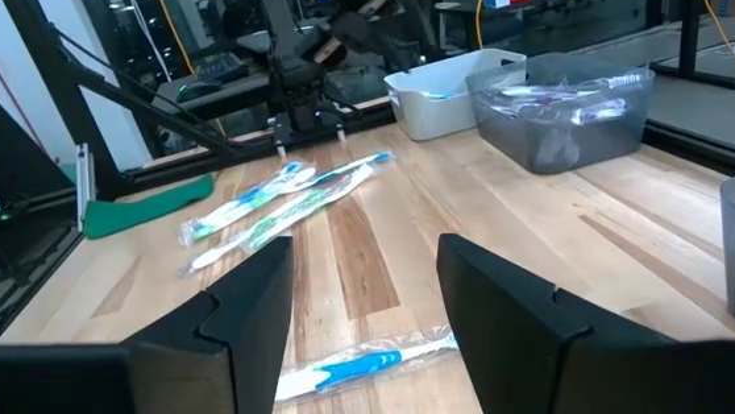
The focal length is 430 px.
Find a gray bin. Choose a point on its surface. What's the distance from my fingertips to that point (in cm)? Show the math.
Where the fingertips would meet: at (375, 249), depth ≈ 10.9 cm
Gray bin: at (553, 144), depth ≈ 45.2 cm
Ahead = object depth - fingertip depth = 45.2 - 10.9 = 34.3 cm
Right of the fingertips ≈ 22.3 cm
Down from the fingertips ≈ -5.3 cm
Distance = sqrt(ahead^2 + right^2 + down^2) = sqrt(34.3^2 + 22.3^2 + (-5.3)^2) = 41.3 cm
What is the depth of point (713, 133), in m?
2.11
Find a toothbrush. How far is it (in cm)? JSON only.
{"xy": [319, 376], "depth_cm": 29.3}
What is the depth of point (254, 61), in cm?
126.6
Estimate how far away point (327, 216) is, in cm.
50.1
